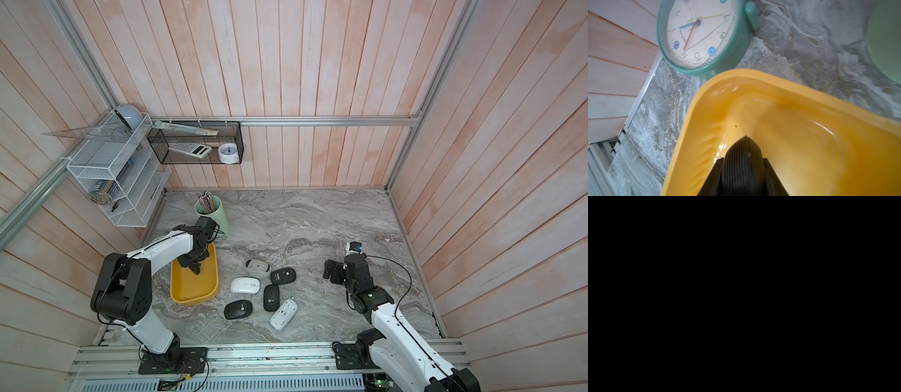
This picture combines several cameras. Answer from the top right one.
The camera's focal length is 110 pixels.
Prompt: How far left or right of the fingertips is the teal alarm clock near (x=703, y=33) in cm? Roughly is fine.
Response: Left: 5 centimetres.

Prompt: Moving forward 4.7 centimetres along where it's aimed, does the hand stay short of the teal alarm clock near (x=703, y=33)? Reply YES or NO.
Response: YES.

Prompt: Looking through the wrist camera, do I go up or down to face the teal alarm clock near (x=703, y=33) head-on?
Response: Up.

